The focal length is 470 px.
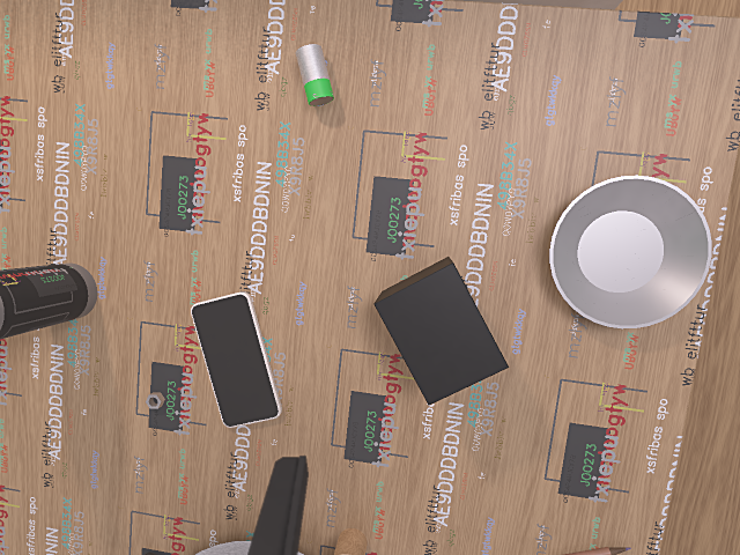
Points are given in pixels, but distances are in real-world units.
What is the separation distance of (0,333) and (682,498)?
1326 millimetres

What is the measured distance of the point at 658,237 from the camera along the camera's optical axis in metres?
0.451

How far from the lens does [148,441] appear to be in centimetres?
54.1

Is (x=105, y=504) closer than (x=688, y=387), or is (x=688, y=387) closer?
(x=688, y=387)

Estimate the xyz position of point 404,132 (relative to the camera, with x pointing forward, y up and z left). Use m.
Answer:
(0.472, 0.144, -0.034)

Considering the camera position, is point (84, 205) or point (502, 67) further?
point (84, 205)

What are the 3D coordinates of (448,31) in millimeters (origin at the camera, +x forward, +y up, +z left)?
(457, 237, -75)

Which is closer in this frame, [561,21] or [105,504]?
[561,21]

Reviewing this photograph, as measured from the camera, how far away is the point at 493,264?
0.475 metres

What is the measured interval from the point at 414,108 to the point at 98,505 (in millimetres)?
575

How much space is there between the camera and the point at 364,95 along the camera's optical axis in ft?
1.549

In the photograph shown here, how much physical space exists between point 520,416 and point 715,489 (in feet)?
3.048

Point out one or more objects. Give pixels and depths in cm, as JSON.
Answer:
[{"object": "plate", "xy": [630, 252], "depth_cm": 45.5}, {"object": "box", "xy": [439, 331], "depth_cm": 40.4}, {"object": "nut", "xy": [152, 402], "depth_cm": 53.1}, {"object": "phone", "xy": [236, 360], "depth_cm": 50.9}, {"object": "battery", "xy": [315, 74], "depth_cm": 45.0}]

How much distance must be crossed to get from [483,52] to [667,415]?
400mm

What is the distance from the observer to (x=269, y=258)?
1.645ft

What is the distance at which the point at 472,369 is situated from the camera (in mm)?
405

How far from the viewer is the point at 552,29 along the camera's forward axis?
44.6 cm

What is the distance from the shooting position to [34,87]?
0.511 m
